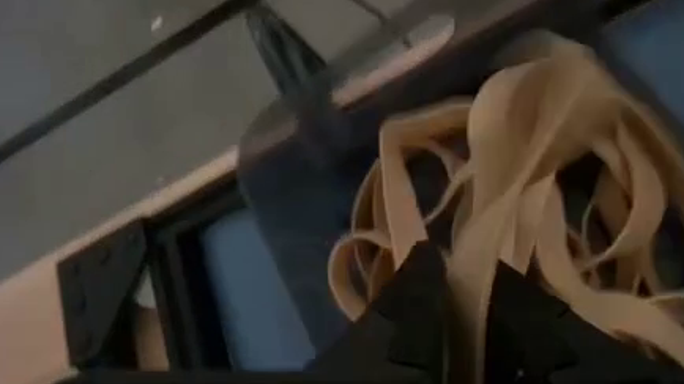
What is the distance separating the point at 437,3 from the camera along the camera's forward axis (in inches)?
7.68

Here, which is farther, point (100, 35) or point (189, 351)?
point (100, 35)

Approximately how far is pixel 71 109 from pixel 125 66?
0.236 metres

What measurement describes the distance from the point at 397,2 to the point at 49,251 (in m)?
1.257

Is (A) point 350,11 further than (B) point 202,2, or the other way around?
(B) point 202,2

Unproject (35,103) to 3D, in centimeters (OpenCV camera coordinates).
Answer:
(-102.6, -30.2, 184.9)

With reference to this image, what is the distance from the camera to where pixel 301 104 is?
9.49 inches

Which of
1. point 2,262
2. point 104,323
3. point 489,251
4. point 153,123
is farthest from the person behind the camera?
point 2,262

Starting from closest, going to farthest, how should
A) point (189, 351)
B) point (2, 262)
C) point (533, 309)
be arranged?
point (533, 309) → point (189, 351) → point (2, 262)

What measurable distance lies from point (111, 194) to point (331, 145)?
58.90 inches

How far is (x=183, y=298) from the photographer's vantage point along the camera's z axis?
0.269m

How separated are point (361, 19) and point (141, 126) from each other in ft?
2.437

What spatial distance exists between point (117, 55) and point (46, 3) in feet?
1.586

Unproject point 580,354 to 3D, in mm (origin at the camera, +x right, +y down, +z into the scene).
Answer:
(29, 20, 59)

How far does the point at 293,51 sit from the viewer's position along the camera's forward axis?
0.894 ft

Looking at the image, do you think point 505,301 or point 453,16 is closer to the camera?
point 505,301

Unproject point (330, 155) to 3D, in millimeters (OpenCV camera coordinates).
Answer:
(-5, -18, 247)

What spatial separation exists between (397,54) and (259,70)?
4.269 feet

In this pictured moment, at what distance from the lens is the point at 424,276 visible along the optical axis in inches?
3.39

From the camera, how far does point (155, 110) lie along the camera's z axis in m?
1.595

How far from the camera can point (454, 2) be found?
19.1 centimetres

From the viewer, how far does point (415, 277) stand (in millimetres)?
85

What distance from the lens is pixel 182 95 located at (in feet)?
5.126
